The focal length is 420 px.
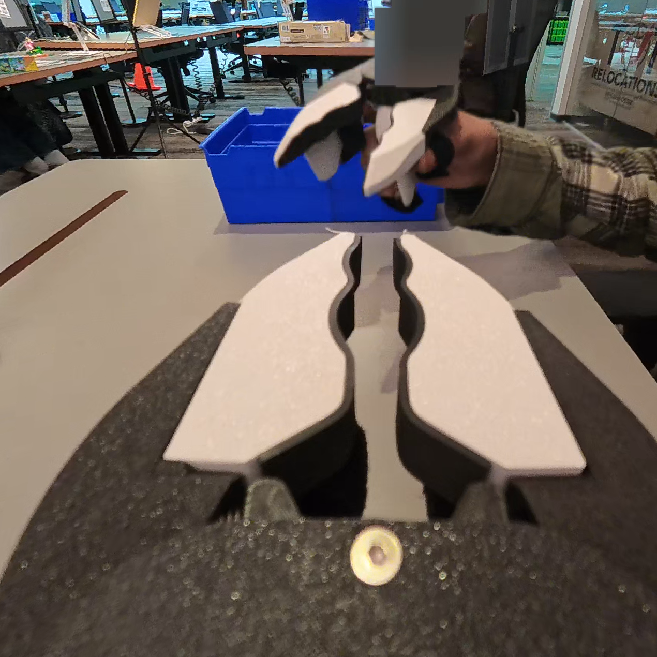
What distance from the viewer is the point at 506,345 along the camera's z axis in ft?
0.27

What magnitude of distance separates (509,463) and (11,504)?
29.8cm

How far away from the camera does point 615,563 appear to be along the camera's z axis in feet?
0.17

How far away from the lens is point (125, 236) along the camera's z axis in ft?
1.74

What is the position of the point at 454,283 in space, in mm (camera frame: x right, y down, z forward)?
(32, -12, 99)

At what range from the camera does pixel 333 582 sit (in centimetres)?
5.2

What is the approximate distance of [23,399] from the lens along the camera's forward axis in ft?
1.10

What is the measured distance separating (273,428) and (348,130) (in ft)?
0.95

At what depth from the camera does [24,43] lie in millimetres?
2627

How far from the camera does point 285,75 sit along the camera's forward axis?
169.2 centimetres

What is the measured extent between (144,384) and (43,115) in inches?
145.92

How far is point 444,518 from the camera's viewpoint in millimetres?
236

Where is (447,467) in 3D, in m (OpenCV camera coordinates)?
(0.021, 0.023, 0.071)

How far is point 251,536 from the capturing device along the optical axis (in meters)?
0.06

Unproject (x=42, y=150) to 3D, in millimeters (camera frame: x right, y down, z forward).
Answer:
(-1723, -1118, 2684)

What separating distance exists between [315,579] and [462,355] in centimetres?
4.6

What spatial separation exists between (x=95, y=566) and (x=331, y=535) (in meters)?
0.03

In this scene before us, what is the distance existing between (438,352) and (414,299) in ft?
0.06
